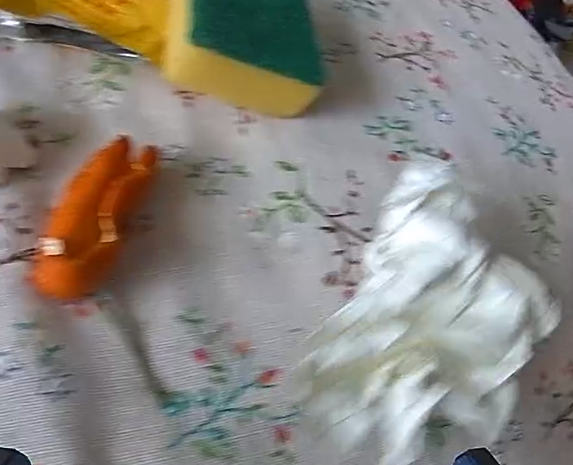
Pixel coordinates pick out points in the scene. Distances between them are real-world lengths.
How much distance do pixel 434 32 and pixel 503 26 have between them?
0.281ft

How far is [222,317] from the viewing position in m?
0.16

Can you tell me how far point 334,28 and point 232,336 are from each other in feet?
0.61

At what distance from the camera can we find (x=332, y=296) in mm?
178

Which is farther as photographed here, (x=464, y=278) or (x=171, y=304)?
(x=171, y=304)

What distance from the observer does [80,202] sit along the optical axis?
15.3 cm

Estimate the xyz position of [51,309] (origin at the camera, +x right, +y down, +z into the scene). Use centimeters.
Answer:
(-7.4, 2.3, 14.5)

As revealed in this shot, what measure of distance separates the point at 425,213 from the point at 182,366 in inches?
3.44

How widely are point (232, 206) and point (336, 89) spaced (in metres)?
0.09

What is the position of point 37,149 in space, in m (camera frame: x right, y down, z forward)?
(-0.095, -0.035, 0.176)

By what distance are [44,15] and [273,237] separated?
0.15 meters

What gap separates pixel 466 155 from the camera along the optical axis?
0.24 m

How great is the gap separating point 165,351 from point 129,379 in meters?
0.01

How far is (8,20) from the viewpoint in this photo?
187mm

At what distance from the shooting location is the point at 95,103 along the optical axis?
0.641ft

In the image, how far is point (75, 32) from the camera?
19.2 centimetres

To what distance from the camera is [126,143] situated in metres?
0.17

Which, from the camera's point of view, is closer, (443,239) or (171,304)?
(443,239)

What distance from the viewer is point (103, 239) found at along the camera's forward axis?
0.15 meters

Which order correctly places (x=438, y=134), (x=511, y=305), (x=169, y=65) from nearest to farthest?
(x=511, y=305) < (x=169, y=65) < (x=438, y=134)

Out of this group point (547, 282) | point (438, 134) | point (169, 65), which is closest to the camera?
point (169, 65)

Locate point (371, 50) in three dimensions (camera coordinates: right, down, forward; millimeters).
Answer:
(48, -102, 262)

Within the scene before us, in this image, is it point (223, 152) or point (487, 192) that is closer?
point (223, 152)
